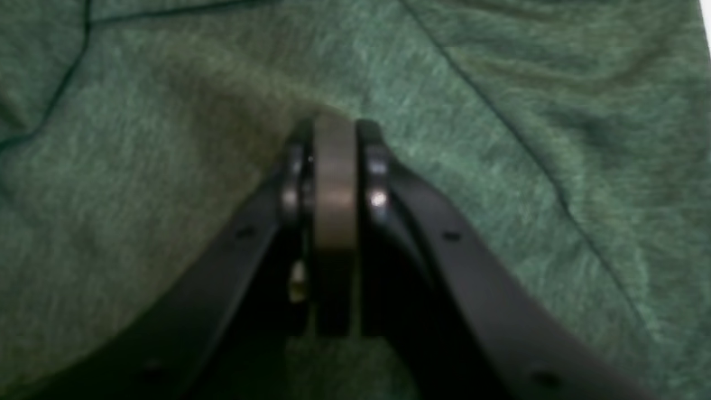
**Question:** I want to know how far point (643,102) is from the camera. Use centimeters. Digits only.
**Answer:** 12.9

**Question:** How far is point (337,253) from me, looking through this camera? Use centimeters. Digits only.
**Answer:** 9.3

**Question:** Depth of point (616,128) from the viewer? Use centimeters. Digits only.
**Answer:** 12.9

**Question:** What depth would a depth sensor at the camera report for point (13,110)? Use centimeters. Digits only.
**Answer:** 12.0

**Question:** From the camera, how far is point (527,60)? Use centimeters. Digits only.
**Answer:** 13.6

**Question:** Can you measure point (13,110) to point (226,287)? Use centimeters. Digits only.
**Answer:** 8.9

